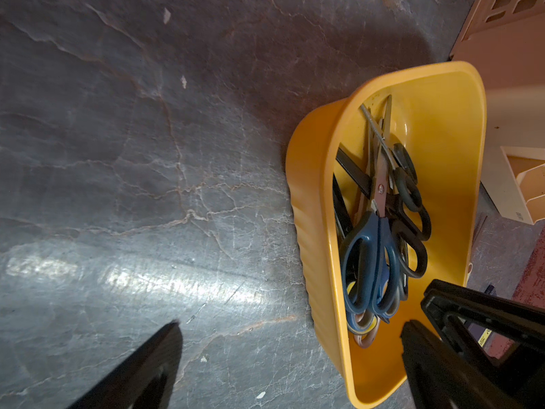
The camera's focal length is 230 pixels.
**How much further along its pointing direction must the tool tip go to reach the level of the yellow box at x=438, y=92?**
about 0.132m

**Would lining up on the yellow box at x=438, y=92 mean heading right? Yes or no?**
yes

